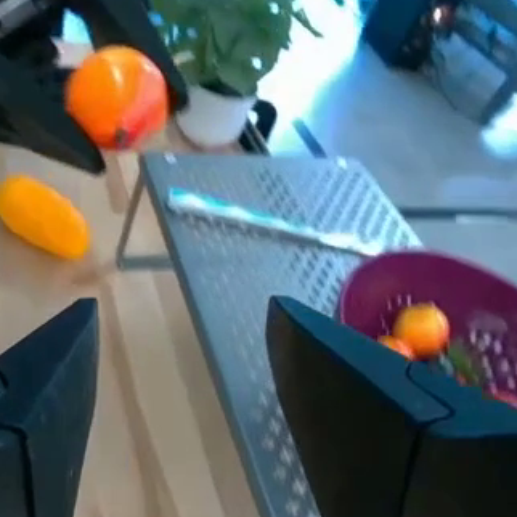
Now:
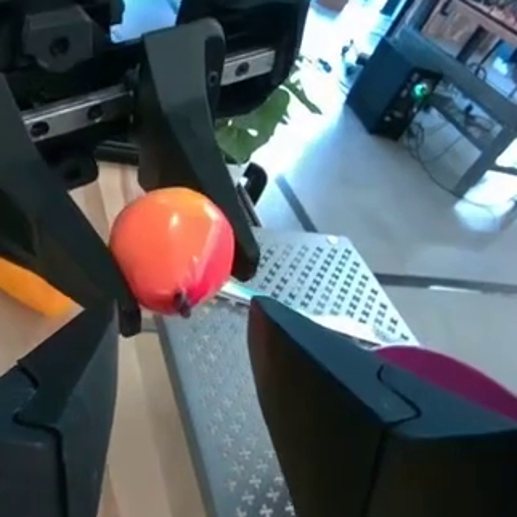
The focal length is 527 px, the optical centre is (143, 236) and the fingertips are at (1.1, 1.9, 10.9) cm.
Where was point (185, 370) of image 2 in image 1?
[206, 307]
